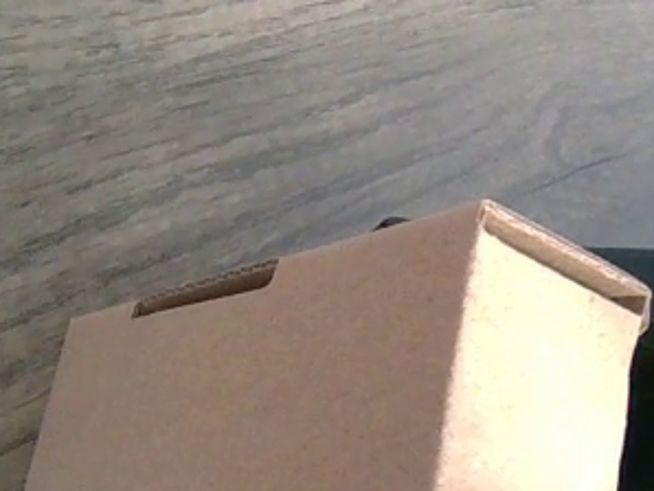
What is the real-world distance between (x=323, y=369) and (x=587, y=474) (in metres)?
0.035

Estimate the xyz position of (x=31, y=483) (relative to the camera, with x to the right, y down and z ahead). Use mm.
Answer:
(-62, 50, 180)

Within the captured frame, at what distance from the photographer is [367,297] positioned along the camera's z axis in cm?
10.6

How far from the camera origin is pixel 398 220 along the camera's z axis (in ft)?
0.802

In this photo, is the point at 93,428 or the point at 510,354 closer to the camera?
the point at 510,354

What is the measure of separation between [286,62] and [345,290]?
14.6 centimetres

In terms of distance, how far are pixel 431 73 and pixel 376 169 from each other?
0.139 feet

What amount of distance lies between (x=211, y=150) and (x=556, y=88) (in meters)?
0.156

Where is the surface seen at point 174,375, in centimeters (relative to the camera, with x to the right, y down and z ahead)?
(-2.5, 2.1, 14.0)

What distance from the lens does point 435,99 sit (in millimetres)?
282

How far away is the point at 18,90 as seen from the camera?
196 millimetres

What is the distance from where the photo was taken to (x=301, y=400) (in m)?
0.109

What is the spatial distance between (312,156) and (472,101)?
7.4 cm

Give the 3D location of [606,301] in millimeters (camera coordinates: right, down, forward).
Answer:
(34, 7, 102)

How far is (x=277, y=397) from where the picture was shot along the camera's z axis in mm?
114

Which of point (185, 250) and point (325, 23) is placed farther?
point (325, 23)

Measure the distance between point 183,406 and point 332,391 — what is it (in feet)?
0.126

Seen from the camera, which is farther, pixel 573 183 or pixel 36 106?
pixel 573 183

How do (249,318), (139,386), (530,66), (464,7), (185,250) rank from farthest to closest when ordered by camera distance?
(530,66) > (464,7) > (185,250) > (139,386) > (249,318)

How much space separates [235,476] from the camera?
115 mm

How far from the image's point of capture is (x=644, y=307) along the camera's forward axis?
104 millimetres

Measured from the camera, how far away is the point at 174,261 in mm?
215

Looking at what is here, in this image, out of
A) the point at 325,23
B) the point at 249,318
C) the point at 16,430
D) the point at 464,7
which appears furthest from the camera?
the point at 464,7
